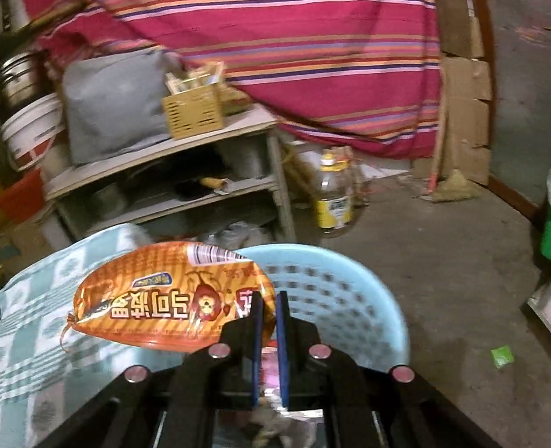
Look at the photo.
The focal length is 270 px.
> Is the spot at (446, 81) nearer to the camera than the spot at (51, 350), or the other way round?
spot at (51, 350)
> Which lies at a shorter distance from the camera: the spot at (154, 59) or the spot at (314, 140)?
spot at (154, 59)
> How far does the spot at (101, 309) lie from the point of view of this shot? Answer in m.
0.133
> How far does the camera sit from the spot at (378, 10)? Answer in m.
0.847
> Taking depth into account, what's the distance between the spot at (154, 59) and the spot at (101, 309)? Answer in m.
0.764
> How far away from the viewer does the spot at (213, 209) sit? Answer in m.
1.054
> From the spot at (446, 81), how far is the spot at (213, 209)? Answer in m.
1.366
